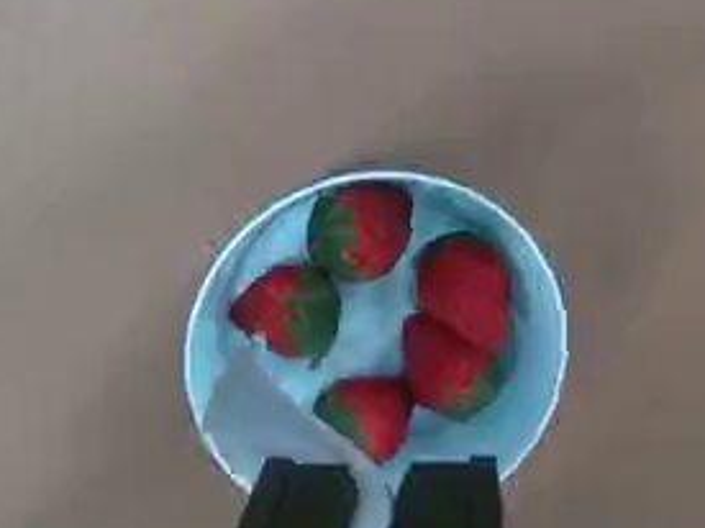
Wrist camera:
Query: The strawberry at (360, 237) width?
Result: 3 centimetres
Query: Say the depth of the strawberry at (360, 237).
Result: 31 centimetres
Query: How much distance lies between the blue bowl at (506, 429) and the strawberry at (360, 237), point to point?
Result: 8 centimetres
